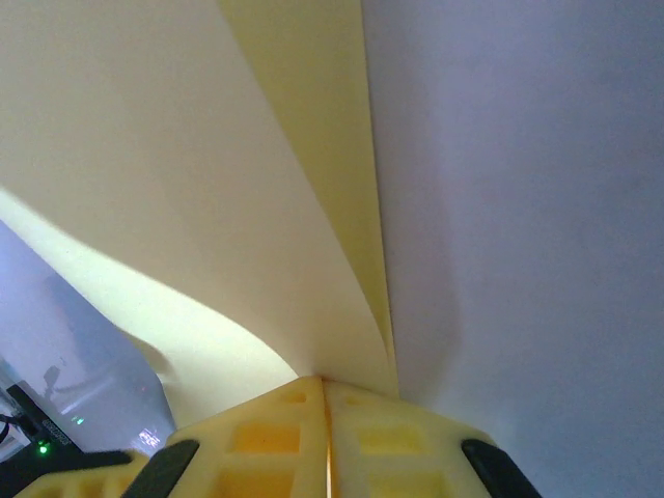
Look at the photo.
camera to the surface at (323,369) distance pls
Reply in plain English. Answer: Somewhere near 0.089 metres.
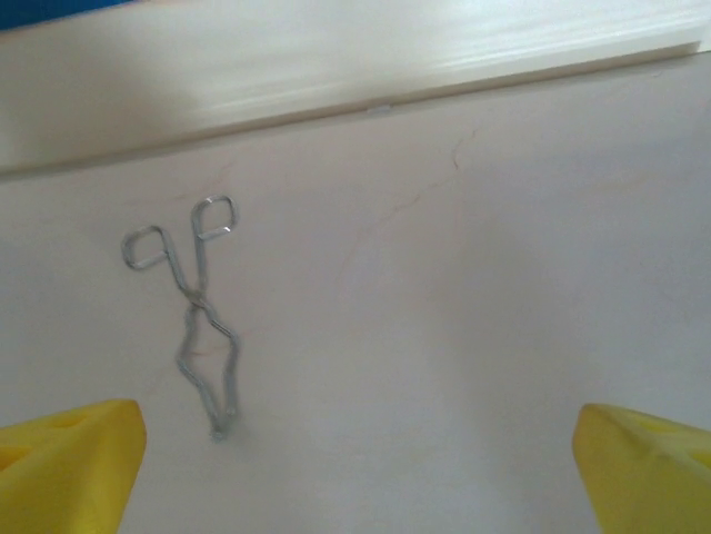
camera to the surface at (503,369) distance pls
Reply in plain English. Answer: Somewhere near 0.266 metres.
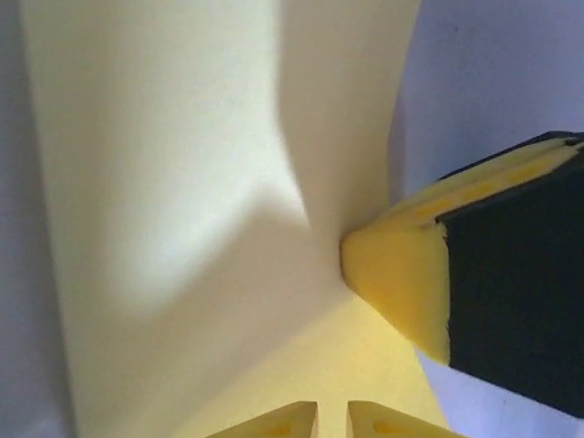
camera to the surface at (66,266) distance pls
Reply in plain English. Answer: Somewhere near 0.095 metres.
